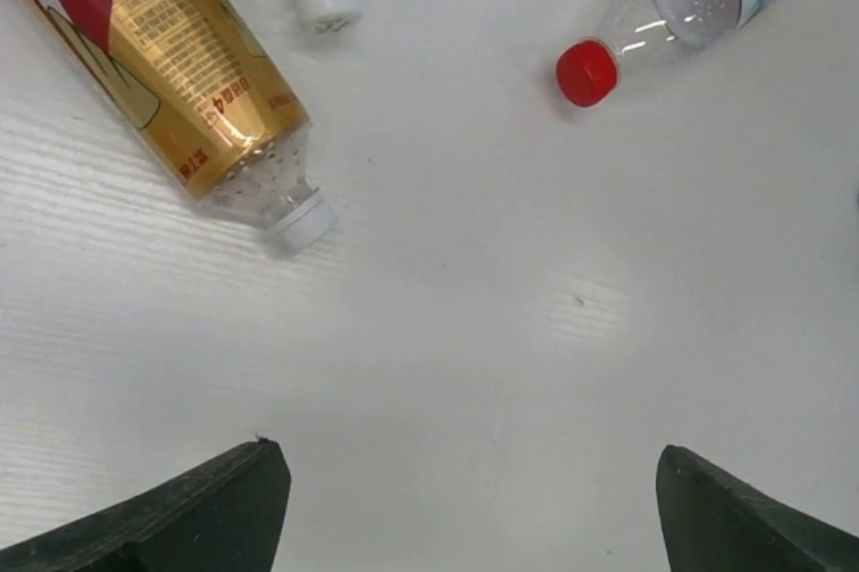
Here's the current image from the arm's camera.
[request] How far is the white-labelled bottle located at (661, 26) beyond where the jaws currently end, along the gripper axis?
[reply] approximately 31.8 cm
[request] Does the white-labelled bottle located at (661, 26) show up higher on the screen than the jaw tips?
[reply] yes
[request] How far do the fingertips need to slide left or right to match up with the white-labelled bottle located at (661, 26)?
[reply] 9.7 cm to the right
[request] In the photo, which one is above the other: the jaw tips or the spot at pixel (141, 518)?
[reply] the jaw tips
